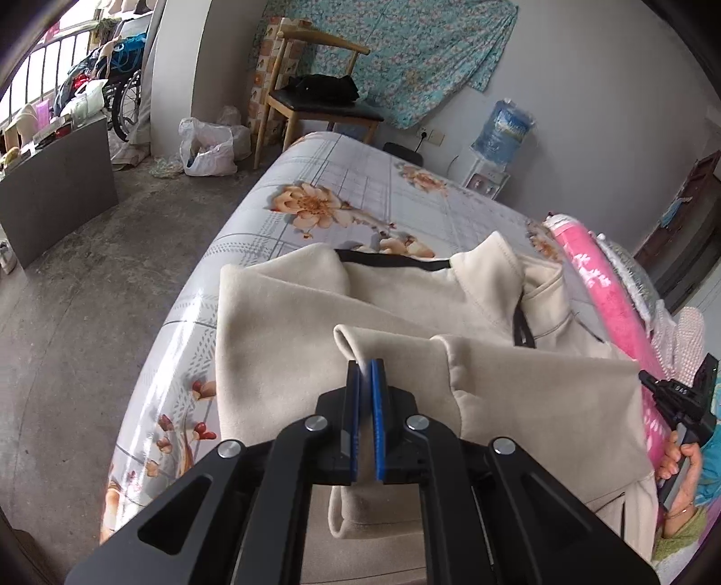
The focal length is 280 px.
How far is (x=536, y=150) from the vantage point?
1.400 m

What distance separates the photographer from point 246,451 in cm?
6.4

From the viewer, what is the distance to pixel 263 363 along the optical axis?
14.5 centimetres

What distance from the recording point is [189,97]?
2.675ft

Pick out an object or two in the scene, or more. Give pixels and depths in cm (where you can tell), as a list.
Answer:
- white plastic bag (204, 151): 98.4 cm
- water bottle (503, 133)
- floral bed sheet (361, 189): 33.5 cm

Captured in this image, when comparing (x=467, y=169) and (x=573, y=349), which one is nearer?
(x=573, y=349)

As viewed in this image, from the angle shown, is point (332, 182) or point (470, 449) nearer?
point (470, 449)

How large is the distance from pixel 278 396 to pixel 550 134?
2135mm

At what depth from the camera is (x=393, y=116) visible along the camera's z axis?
1369 millimetres

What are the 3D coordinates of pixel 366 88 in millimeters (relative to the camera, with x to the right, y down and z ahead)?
(40, -1257, 1269)

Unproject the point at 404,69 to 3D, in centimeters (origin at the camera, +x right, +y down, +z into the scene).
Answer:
(26.0, -134.9, 115.6)

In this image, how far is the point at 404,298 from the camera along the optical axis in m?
0.233

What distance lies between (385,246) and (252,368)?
18.3 centimetres

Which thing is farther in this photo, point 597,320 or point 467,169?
point 467,169

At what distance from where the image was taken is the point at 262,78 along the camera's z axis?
1.038 metres

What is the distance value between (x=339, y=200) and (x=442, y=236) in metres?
0.135

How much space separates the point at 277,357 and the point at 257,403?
0.030 m

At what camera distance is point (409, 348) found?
13.7 centimetres
